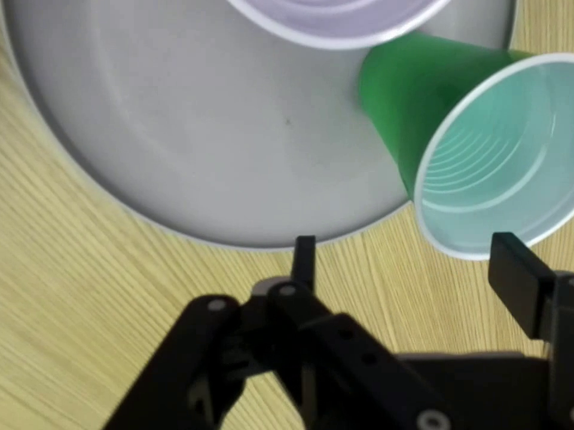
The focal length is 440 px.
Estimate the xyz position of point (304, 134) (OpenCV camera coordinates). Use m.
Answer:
(0.011, -0.051, 0.274)

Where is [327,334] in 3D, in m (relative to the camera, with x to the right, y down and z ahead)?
(0.009, 0.025, 0.091)

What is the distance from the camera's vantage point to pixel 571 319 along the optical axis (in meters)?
0.09

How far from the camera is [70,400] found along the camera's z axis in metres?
0.38

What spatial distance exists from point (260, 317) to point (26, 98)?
0.670 ft

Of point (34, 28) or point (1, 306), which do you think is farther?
point (1, 306)

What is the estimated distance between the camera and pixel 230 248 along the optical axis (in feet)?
0.98

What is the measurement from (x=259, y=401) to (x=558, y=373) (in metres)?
0.39

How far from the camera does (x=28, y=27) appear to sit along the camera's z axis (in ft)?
0.71

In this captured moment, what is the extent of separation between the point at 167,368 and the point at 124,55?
0.631ft

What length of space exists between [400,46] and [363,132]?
2.59 inches

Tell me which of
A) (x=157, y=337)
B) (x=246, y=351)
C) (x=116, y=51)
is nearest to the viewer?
(x=246, y=351)

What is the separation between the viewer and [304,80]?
25.6 cm

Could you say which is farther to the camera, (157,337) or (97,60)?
(157,337)

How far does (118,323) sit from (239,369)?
26.0 cm

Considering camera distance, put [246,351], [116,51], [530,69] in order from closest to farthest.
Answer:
[246,351] → [530,69] → [116,51]

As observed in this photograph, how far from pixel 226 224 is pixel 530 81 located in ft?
0.64

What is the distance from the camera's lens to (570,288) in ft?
0.37

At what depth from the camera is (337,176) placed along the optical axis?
0.29 meters

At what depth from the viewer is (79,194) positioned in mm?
279

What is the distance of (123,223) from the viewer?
0.29 metres

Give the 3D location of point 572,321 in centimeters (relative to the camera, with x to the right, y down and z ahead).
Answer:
(6.2, 2.3, 9.1)

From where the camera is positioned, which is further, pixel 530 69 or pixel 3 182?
pixel 3 182
